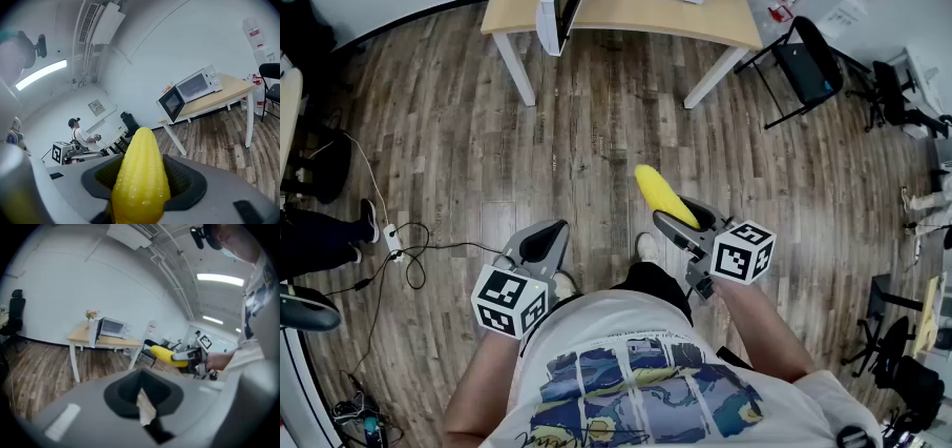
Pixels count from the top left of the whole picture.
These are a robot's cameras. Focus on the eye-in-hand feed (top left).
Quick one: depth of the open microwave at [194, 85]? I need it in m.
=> About 0.633 metres.
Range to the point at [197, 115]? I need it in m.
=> That's 1.456 metres.
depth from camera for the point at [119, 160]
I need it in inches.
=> That's 3.5 inches.
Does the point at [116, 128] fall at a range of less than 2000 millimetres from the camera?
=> no
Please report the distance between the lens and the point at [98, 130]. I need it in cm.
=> 236.4 centimetres from the camera.
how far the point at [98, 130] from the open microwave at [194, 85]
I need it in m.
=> 2.796 metres or so.
